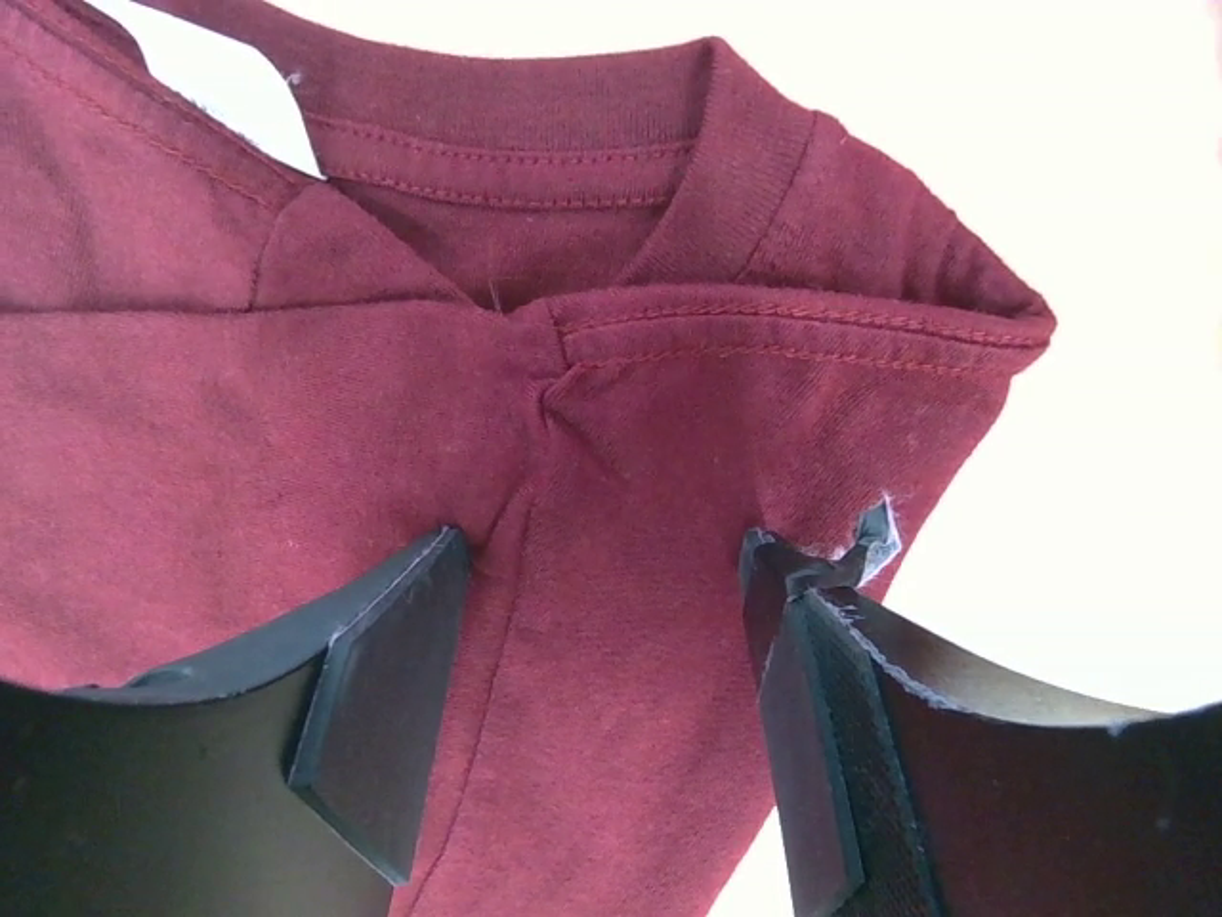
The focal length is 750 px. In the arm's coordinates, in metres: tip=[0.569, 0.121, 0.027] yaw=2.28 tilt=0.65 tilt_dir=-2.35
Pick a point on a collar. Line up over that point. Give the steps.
Collar: at (537, 172)
Where the gripper would land: (599, 547)
Offset right in the picture ≈ -0.011 m
Offset up in the picture ≈ 0.070 m
Picture right, in the arm's axes = (cos(yaw), sin(yaw)) = (cos(2.28), sin(2.28)) = (-0.651, 0.759)
Picture up, in the arm's axes = (-sin(yaw), cos(yaw)) = (-0.759, -0.651)
Move = offset right × picture right + offset up × picture up = -0.011 × (-0.651, 0.759) + 0.070 × (-0.759, -0.651) = (-0.046, -0.054) m
Goal = tip + move = (0.569, 0.121) + (-0.046, -0.054) = (0.523, 0.067) m
Distance to move = √((-0.046)² + (-0.054)²) = 0.071 m
Lined up already (within 0.02 m)? 0.071 ≥ 0.02, so no
